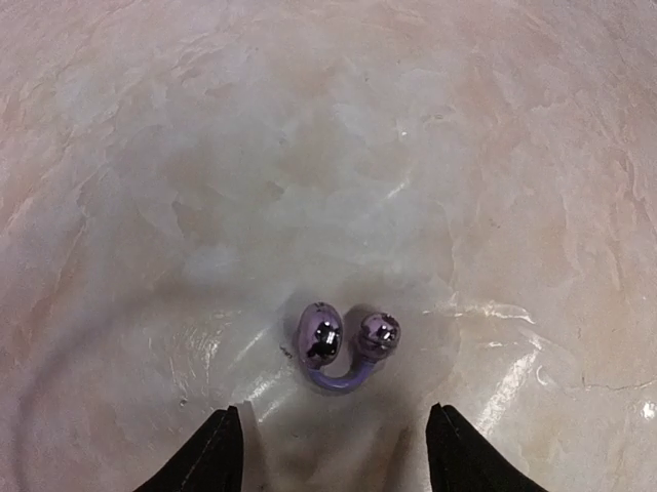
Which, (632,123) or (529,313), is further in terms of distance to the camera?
(632,123)

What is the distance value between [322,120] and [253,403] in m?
0.104

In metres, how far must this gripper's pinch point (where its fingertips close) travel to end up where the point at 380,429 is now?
0.019

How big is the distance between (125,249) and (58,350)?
4.6cm

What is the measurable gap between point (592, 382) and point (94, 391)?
18.5 centimetres

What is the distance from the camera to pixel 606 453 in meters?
0.102

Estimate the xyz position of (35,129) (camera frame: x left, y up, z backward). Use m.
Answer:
(0.139, 0.055, -0.126)

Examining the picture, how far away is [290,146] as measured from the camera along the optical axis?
0.425ft

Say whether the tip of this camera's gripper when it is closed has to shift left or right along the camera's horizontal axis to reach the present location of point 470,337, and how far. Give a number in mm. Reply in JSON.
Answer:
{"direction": "right", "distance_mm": 46}

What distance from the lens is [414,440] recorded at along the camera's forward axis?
103 mm

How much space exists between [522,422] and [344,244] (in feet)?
0.297

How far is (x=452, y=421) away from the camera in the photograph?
0.079 meters

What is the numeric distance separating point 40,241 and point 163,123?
69mm

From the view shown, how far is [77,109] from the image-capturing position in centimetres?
13.0

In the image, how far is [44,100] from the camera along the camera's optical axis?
0.131 meters

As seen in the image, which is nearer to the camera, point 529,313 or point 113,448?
point 113,448

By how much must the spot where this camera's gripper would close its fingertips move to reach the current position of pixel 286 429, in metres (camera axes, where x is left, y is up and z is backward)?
(0.014, -0.006, -0.007)

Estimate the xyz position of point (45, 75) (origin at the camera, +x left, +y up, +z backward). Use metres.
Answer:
(0.151, 0.091, -0.135)

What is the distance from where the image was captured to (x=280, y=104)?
0.135 m

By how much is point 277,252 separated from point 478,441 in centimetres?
8.2

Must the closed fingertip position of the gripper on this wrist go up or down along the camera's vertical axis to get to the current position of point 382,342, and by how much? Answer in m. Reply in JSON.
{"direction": "up", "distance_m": 0.023}

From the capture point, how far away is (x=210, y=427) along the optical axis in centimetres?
7.9

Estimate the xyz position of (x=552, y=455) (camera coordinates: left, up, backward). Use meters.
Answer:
(-0.084, -0.078, -0.102)

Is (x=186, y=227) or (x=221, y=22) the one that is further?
(x=221, y=22)

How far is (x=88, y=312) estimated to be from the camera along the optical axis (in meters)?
0.106
